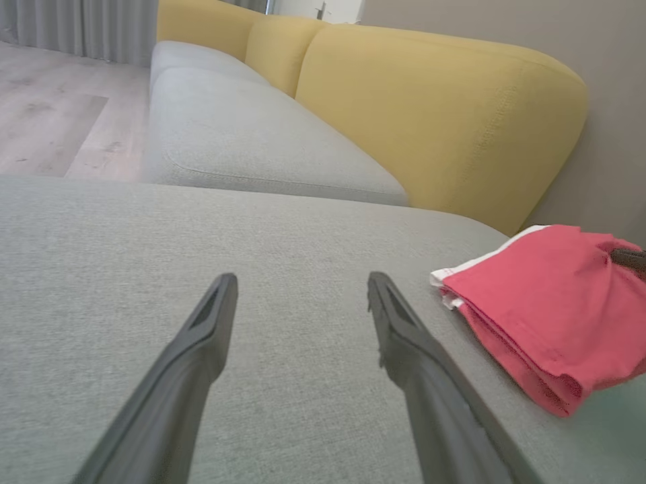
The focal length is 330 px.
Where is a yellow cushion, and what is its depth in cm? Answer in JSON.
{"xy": [460, 108], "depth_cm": 69.7}
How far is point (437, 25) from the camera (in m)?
1.166
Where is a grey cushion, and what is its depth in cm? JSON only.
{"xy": [236, 138], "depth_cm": 65.6}
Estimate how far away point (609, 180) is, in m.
0.696
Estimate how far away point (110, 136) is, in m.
1.442
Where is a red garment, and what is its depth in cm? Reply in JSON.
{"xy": [574, 318], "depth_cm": 24.5}
